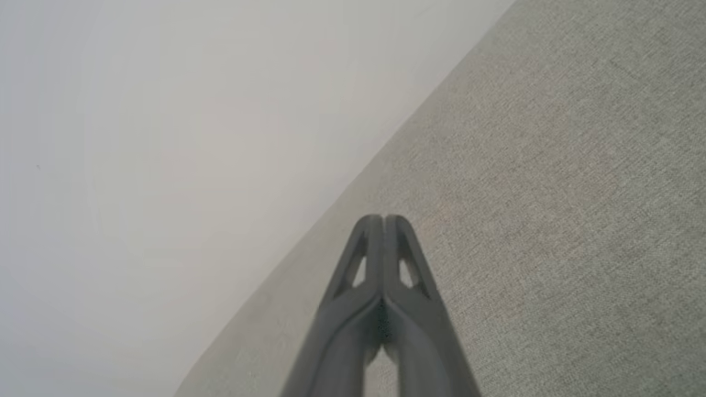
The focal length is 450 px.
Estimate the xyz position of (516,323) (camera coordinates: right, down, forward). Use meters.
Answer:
(0.075, 0.057, 0.210)

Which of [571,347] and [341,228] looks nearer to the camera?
[571,347]

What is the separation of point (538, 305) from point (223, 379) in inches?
16.60

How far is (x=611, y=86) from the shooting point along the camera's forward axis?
222 millimetres

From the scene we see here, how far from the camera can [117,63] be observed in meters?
0.52

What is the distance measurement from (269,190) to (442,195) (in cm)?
36.1

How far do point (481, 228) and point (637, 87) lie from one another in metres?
0.11

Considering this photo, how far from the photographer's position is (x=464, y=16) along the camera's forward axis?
0.54 meters

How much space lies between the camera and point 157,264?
26.26 inches

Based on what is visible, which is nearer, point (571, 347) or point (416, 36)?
point (571, 347)

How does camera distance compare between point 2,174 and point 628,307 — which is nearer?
point 628,307

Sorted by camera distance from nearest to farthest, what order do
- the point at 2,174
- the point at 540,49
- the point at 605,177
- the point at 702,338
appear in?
the point at 702,338 → the point at 605,177 → the point at 540,49 → the point at 2,174

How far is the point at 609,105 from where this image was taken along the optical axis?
216 mm

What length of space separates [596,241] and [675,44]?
0.342 ft

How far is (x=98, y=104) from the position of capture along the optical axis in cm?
54.3

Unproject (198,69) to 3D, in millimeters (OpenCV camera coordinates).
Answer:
(-185, -154, 538)

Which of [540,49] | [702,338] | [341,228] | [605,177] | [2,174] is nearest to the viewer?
[702,338]

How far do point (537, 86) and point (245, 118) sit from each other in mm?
392

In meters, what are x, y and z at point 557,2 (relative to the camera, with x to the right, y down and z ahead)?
(0.147, -0.140, 0.306)

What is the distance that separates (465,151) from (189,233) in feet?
1.52

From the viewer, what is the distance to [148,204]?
2.031 ft

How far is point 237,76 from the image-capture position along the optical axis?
0.55 metres

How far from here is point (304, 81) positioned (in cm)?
56.0
